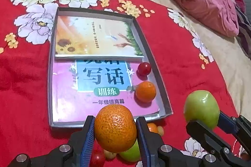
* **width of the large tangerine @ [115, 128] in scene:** 31 millimeters.
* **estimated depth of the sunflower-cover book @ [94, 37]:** 336 millimeters.
